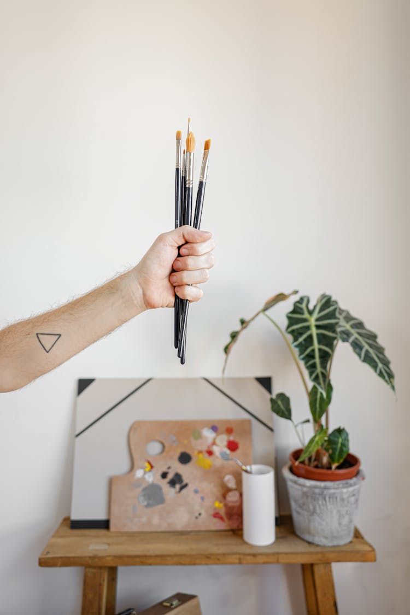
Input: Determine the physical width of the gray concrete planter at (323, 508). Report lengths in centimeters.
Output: 16.0 cm
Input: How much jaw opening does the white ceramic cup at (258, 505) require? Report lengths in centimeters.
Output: 5.7 cm
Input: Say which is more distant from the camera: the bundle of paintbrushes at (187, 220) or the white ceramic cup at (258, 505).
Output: the white ceramic cup
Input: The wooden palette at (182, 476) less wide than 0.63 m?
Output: yes
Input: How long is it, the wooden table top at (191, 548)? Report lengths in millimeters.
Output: 570 mm
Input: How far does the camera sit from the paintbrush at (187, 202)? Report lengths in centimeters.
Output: 102.6 cm
